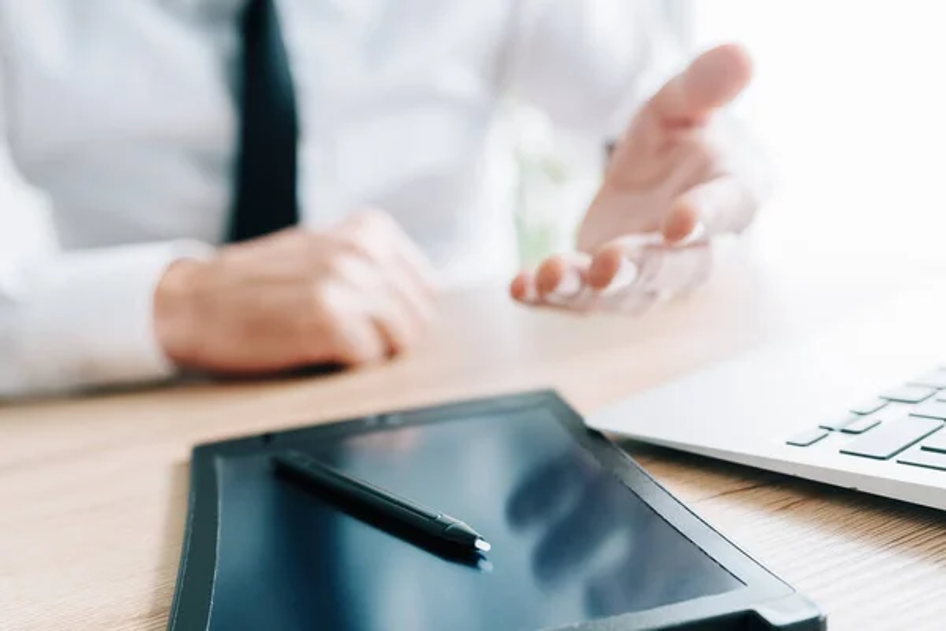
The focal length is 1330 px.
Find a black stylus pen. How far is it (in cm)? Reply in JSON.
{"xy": [379, 500], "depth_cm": 49.4}
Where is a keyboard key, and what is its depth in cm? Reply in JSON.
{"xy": [891, 437], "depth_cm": 48.2}
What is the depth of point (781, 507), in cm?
48.9
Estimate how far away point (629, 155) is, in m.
0.696
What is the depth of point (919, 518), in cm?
46.9
